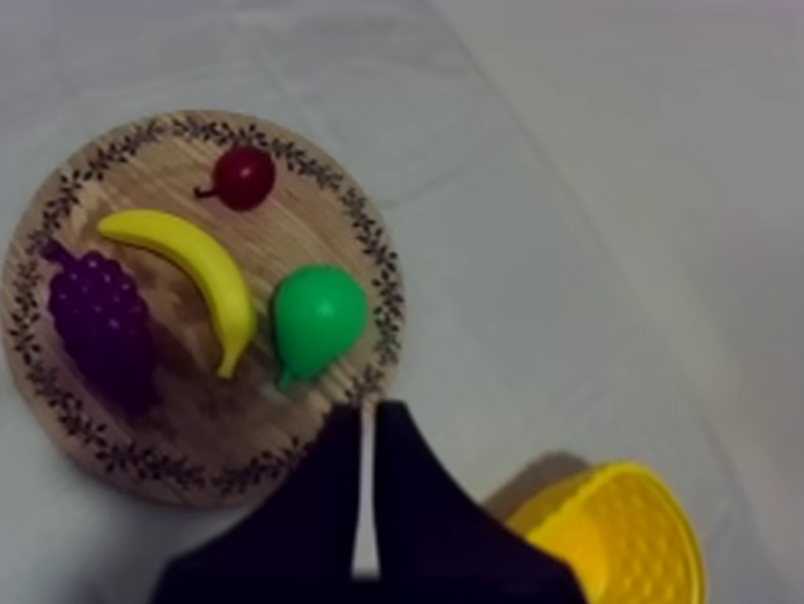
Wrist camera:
| gripper opening for the pear | 2.6 inches. |
| the pear depth estimate | 16.6 inches. |
| the basket camera range | 19.3 inches. |
| camera depth of the banana | 16.8 inches. |
